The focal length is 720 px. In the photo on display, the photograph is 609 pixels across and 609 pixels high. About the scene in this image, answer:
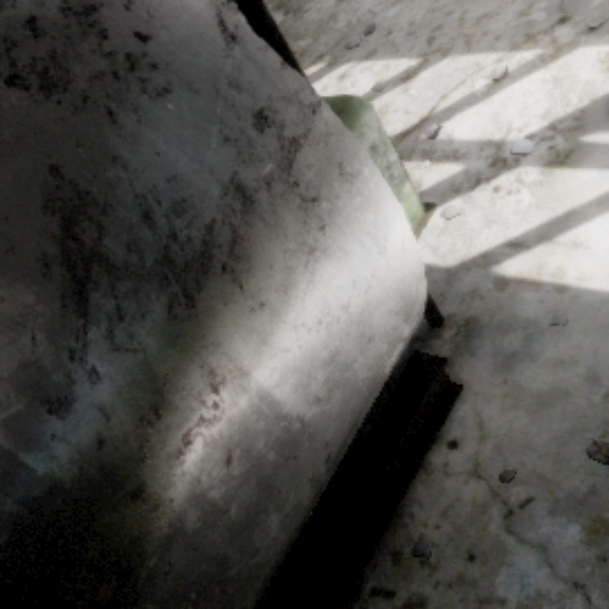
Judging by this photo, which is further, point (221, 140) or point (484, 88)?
point (484, 88)

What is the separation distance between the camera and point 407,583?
4.34m

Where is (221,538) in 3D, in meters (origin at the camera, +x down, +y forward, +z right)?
(1.04, 3.04, -0.37)

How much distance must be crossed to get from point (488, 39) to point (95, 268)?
228 inches

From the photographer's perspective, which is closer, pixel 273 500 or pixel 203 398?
pixel 203 398

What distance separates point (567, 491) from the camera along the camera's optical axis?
4.23 m

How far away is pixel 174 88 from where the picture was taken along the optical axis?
9.73 ft

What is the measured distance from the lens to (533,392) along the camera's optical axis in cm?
477

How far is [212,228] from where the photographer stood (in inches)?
115

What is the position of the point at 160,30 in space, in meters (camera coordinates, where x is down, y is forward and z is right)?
(-1.03, 3.01, -0.56)

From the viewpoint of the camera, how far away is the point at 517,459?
14.8 ft

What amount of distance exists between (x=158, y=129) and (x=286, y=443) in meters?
1.43

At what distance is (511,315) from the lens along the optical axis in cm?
525

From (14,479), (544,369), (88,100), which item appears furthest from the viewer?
(544,369)

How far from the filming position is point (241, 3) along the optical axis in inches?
147

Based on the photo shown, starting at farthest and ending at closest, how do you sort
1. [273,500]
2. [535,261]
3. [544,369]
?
[535,261]
[544,369]
[273,500]

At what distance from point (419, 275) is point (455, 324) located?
1.64m

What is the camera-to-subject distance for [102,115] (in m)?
2.86

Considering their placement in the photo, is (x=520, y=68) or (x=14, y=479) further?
(x=520, y=68)

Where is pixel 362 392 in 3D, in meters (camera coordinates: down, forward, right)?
(0.49, 3.80, 0.31)

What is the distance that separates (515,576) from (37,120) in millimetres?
3426

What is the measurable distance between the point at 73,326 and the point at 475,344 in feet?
10.9

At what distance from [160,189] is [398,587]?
291 cm
